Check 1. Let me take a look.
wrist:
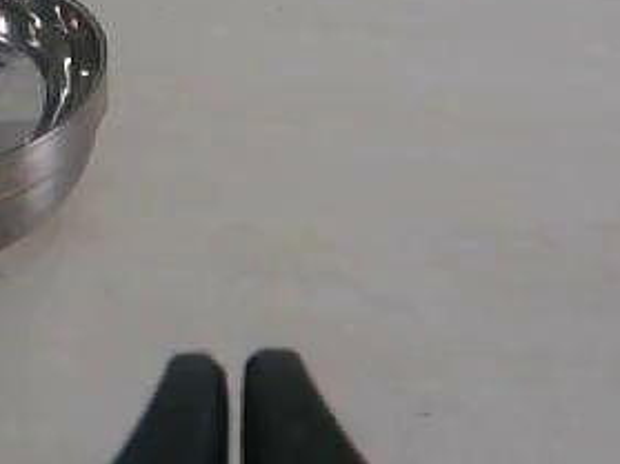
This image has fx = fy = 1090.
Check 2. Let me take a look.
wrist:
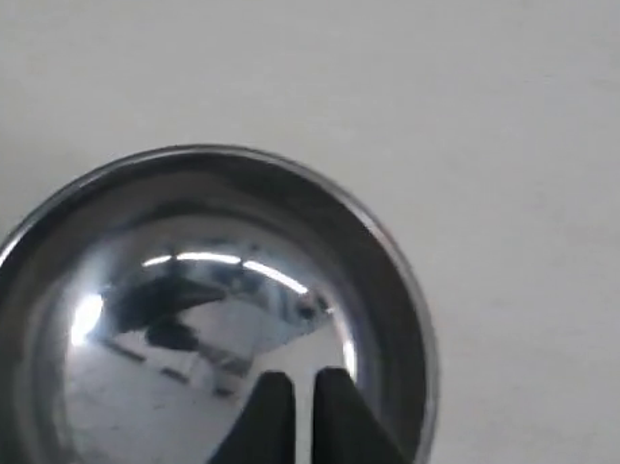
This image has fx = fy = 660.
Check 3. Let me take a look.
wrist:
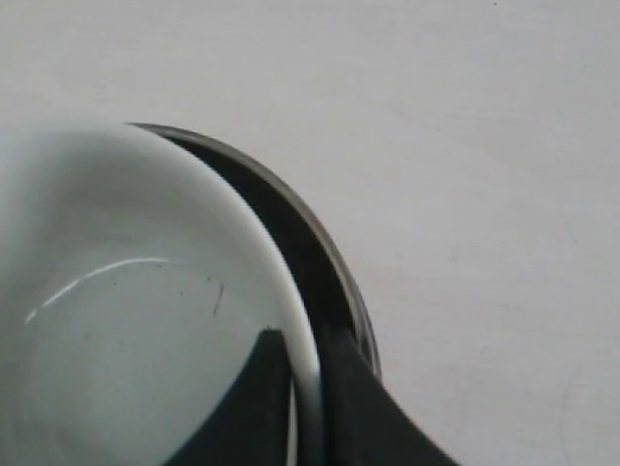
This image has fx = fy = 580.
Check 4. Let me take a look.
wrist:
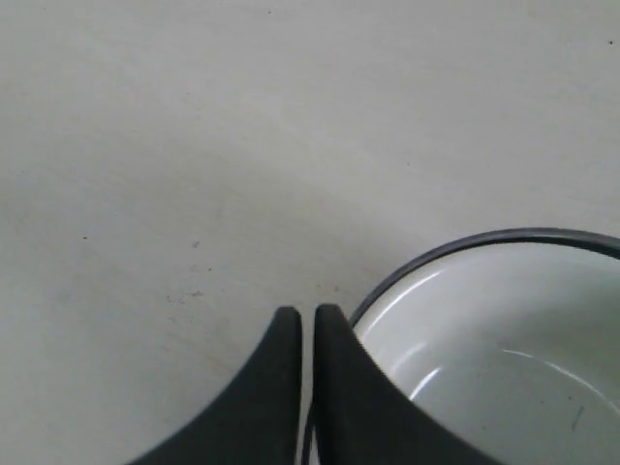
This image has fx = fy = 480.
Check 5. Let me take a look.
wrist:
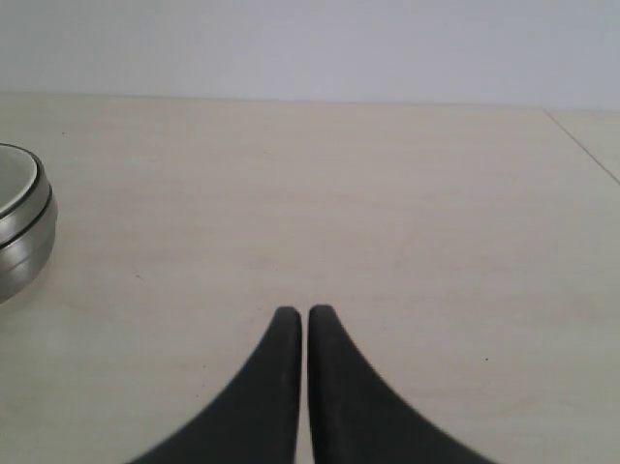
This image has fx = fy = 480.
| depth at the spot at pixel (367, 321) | 338 millimeters |
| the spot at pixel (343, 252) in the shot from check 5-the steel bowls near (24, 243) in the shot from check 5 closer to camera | the steel bowls near (24, 243) in the shot from check 5 |
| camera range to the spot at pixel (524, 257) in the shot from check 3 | 208 millimeters |
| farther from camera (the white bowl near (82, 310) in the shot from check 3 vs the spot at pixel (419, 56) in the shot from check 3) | the spot at pixel (419, 56) in the shot from check 3 |
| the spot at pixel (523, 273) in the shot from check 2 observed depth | 265 millimeters |
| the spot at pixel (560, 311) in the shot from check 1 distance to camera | 377 millimeters |
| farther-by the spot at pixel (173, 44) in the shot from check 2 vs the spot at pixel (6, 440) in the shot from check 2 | 132 millimeters |
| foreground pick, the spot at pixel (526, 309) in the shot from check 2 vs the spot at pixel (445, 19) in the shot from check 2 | the spot at pixel (526, 309) in the shot from check 2 |
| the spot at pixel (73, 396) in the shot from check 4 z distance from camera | 220 millimeters |
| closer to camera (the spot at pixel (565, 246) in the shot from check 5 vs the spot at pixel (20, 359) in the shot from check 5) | the spot at pixel (20, 359) in the shot from check 5 |
